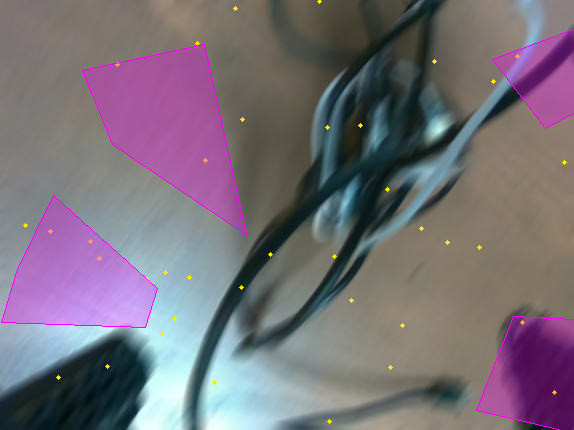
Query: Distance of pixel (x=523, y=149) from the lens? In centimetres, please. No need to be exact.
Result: That's 28 centimetres.
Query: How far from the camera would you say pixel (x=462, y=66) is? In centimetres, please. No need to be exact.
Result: About 27 centimetres.
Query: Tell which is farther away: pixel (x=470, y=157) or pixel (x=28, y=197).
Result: It's pixel (x=470, y=157).
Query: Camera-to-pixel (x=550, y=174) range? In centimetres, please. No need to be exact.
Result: I'd estimate 28 centimetres.
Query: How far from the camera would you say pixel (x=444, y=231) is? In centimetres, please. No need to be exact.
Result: I'd estimate 27 centimetres.
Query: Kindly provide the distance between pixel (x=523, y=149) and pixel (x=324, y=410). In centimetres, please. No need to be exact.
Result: Around 24 centimetres.
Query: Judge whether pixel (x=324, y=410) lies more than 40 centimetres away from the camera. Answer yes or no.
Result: no
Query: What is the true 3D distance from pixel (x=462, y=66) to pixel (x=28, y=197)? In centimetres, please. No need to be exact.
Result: Around 29 centimetres.
